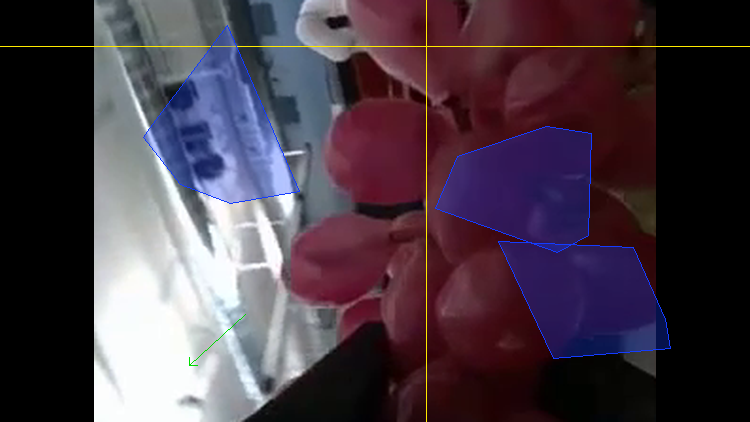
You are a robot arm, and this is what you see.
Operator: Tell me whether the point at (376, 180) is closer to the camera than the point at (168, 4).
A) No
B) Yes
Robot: B
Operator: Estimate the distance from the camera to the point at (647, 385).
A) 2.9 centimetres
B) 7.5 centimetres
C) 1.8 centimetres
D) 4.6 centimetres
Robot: B
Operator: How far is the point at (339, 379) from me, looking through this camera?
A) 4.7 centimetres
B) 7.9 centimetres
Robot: B
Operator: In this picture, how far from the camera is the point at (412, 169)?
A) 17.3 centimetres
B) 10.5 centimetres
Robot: B
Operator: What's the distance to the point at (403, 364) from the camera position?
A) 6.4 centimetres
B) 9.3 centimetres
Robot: B
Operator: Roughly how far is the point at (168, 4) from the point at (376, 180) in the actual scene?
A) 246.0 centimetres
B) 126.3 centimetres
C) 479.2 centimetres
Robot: C
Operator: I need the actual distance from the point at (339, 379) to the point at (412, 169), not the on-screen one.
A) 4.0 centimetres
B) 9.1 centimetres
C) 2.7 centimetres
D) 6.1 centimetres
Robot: A
